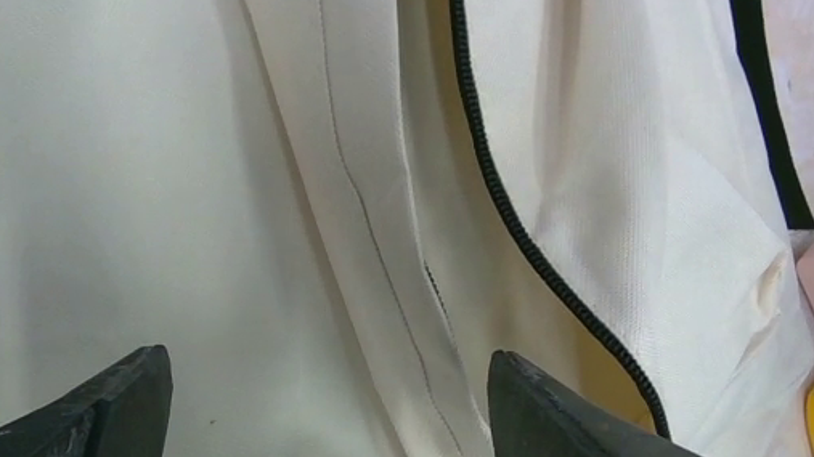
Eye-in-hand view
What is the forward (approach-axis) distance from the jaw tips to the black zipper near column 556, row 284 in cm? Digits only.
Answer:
2.9
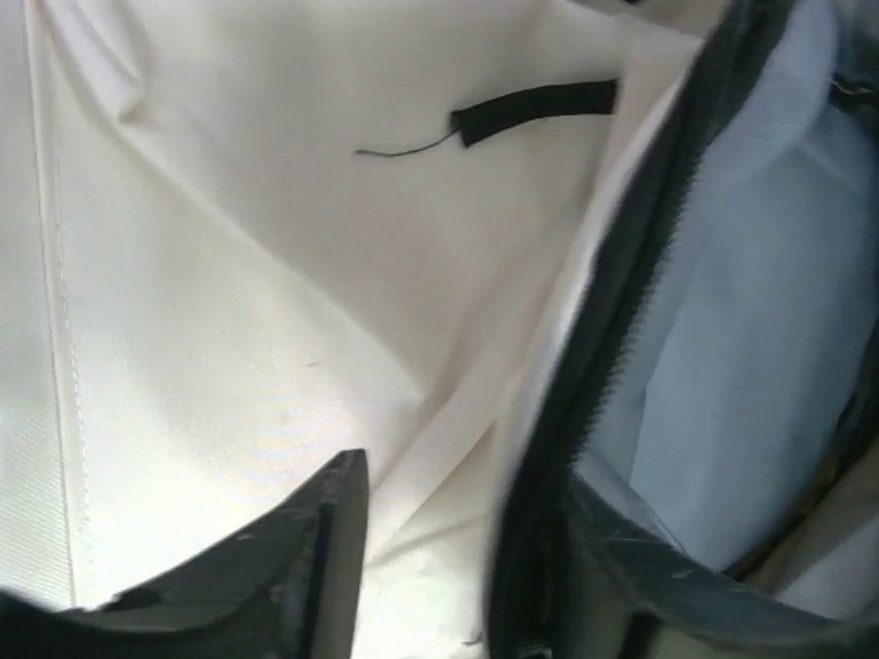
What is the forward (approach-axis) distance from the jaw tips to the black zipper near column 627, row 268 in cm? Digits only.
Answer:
0.6
